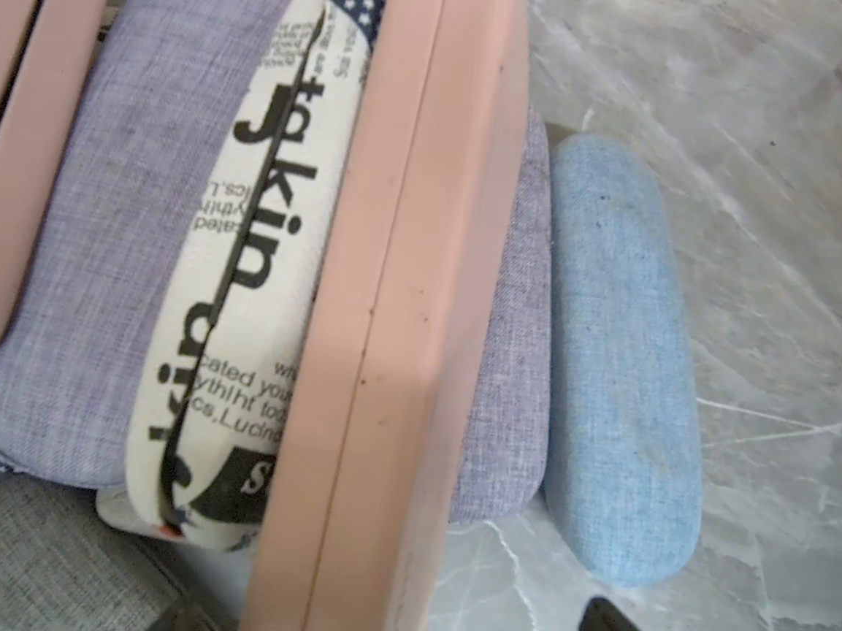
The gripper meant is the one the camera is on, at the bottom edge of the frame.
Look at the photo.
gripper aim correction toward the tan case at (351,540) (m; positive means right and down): (-0.01, -0.02)
